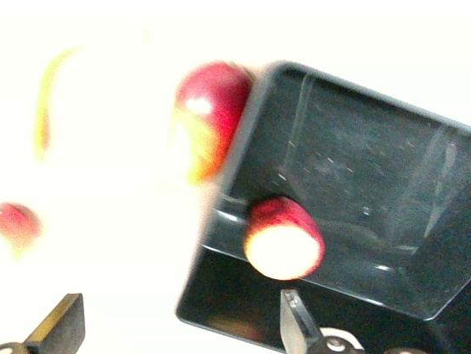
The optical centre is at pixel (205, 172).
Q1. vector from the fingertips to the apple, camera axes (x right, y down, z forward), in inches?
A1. [3.1, -0.2, 5.0]

